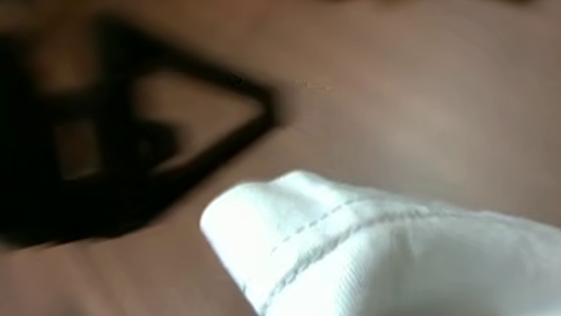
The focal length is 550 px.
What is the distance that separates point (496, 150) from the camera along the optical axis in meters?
0.298

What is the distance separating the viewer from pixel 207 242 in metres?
0.375

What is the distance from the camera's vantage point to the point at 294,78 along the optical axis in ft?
1.303

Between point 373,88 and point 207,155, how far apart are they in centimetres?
19.6

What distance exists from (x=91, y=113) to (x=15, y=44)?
36 mm

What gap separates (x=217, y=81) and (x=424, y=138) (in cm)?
16.9

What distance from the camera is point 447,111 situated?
324 millimetres

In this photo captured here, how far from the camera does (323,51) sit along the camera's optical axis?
39.5cm

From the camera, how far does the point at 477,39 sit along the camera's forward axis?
0.333 metres

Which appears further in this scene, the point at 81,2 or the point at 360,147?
the point at 81,2

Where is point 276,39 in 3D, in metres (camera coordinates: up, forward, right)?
(0.092, 0.424, -0.002)

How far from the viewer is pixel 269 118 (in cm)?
20.8

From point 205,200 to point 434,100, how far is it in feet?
0.566

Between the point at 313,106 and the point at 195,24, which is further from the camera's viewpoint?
the point at 195,24

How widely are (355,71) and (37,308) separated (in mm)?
299

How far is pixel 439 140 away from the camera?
31.9 cm

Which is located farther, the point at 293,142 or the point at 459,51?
the point at 293,142

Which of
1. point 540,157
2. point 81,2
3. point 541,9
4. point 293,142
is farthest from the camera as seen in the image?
point 81,2

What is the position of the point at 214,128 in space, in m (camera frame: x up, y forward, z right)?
(0.022, 0.416, -0.049)

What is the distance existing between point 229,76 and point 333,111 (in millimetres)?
179

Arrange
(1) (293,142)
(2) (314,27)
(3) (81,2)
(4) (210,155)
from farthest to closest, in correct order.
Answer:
(3) (81,2) → (2) (314,27) → (1) (293,142) → (4) (210,155)

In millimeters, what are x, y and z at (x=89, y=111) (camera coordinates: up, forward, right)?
(13, 164, -55)

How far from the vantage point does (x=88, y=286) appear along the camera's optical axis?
0.414m
